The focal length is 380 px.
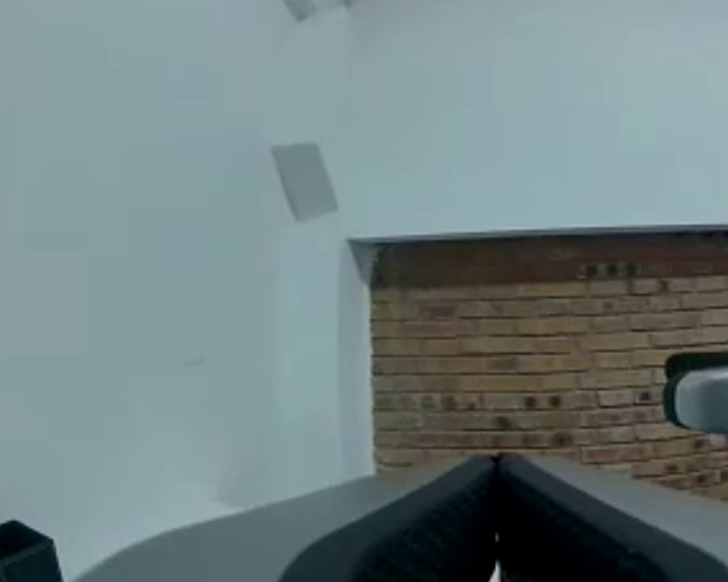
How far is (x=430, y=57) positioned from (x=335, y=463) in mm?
1391

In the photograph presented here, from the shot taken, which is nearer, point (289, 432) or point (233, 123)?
point (233, 123)

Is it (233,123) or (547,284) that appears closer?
(233,123)

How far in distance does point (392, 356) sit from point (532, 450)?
58.5 centimetres

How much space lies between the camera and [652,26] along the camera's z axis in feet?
3.190

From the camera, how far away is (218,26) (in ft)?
2.888

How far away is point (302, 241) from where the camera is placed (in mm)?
1270

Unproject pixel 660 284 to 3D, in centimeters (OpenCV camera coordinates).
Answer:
(98.6, -1.3, 104.3)

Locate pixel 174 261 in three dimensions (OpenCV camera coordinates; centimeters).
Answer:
(-40.0, -5.8, 83.4)

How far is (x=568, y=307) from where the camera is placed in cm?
115.8

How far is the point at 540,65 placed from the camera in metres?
1.109

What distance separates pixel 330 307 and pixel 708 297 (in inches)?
50.62

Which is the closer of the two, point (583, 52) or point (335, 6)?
point (583, 52)

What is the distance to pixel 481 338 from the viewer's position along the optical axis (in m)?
1.258

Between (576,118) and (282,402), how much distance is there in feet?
4.247

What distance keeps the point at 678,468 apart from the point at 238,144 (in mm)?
1706

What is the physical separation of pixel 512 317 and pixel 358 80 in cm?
101.4

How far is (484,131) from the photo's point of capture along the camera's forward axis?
1154 mm

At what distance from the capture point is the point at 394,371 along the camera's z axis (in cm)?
135.9

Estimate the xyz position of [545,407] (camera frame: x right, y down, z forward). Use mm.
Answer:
(581, 401, 1158)

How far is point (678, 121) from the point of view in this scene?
36.43 inches
